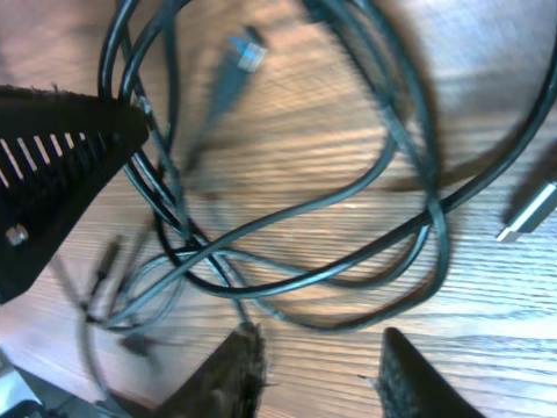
Along the gripper's forward direction, how far do the fingertips have left to the silver-tipped connector seen at 552,193? Round it. Tell me briefly.
=> The silver-tipped connector seen at 552,193: 4 cm.
What left-right and up-down translation of the end effector aligns it with the silver-tipped connector seen at 552,193, leaving depth alone? Round it. Tell me briefly.
=> Approximately 7 cm right and 3 cm up.
